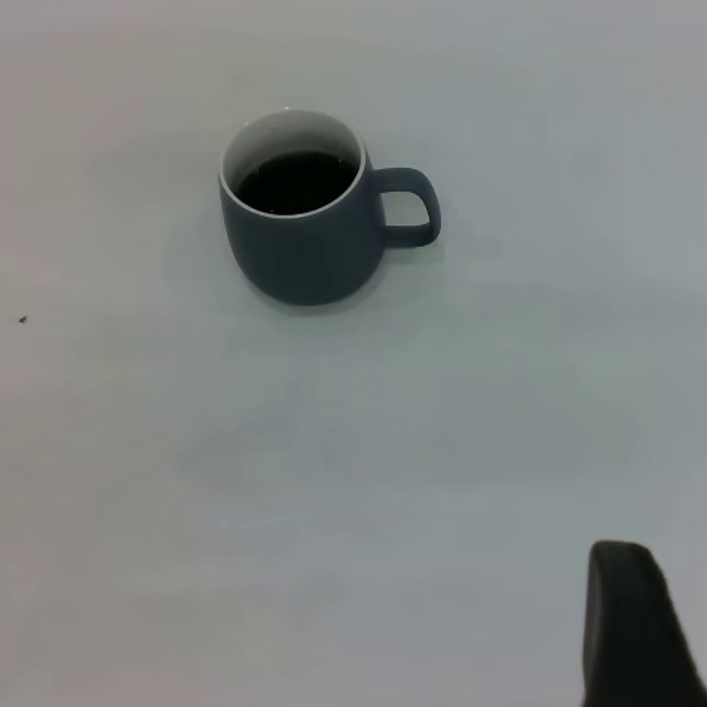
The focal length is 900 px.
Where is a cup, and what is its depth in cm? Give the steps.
Location: (306, 239)
Edges: (264, 116), (369, 278)
Apparent size = sqrt((369 - 264)^2 + (278 - 116)^2) = 193 px
True size: about 10.4 cm
Depth = focal length * true size / apparent size = 900 * 10.4 / 193 = 48.5 cm
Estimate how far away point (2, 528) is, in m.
0.437
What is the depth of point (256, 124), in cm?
49.1
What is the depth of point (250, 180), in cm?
49.6
